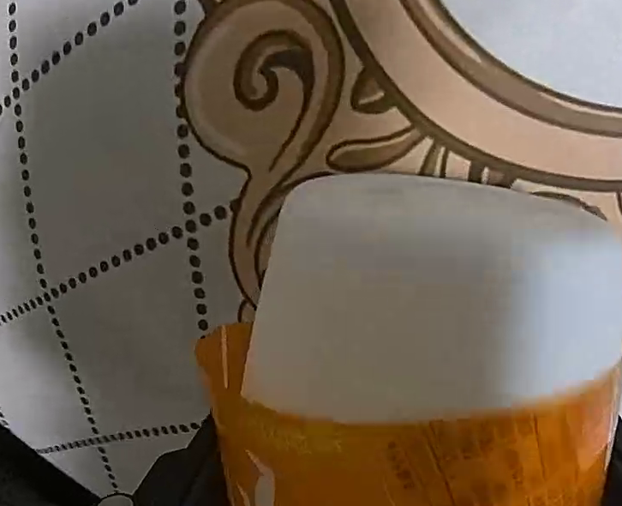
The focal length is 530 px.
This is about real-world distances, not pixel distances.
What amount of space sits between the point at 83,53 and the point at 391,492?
0.161 metres

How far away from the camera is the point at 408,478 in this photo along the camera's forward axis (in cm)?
6.8

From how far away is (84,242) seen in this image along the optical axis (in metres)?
0.195

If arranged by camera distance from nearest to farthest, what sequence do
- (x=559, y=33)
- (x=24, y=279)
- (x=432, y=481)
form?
1. (x=432, y=481)
2. (x=559, y=33)
3. (x=24, y=279)

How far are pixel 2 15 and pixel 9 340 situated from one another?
0.160m

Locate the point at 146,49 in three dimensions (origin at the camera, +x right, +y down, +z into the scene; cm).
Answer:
(-5.4, -6.2, 15.0)

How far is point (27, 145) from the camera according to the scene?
0.600 feet

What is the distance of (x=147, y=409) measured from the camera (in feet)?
0.770

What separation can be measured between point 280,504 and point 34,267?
0.592 ft

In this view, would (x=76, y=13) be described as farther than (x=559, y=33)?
Yes

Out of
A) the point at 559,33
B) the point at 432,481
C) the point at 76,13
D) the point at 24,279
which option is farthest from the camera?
the point at 24,279

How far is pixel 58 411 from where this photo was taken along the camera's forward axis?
0.260 metres

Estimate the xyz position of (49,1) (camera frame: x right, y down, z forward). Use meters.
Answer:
(-0.096, -0.086, 0.152)

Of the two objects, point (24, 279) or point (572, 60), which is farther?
point (24, 279)

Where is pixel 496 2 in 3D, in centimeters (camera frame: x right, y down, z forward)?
(4.4, -6.4, 11.5)

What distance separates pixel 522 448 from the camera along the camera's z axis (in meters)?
0.068

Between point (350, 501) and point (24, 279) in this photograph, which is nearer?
point (350, 501)

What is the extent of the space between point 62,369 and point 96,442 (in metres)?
0.054

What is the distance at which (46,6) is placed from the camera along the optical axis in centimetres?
15.3

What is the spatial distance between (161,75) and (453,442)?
136 mm

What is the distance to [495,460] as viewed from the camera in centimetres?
6.7

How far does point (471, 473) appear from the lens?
67 millimetres

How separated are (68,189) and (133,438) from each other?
136 millimetres
